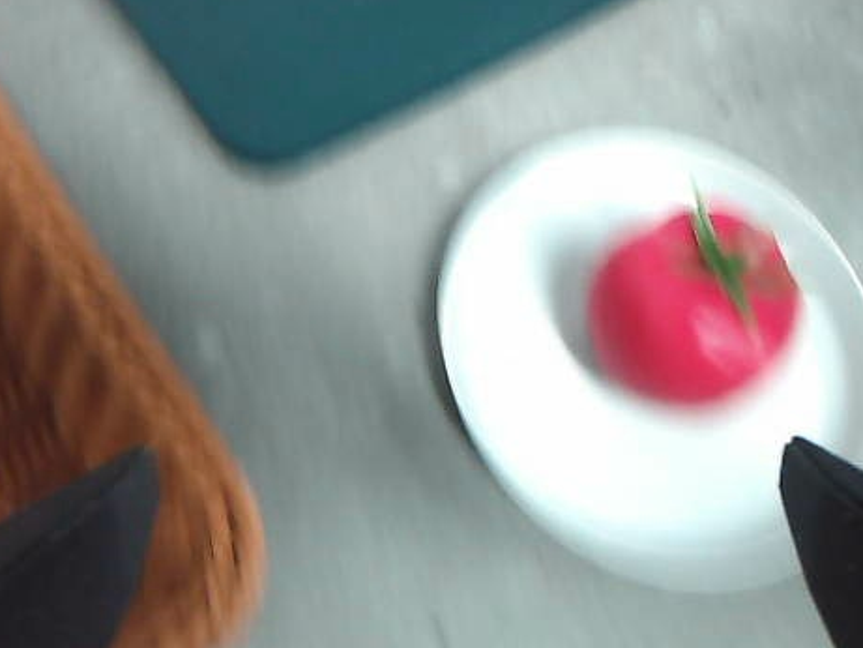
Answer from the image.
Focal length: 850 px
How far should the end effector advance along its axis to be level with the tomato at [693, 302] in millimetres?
163 mm.
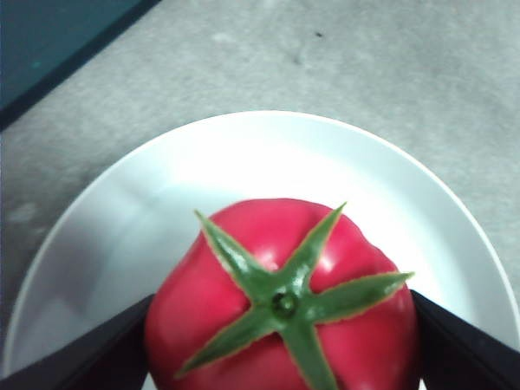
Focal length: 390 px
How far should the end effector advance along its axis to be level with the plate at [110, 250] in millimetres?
35 mm.
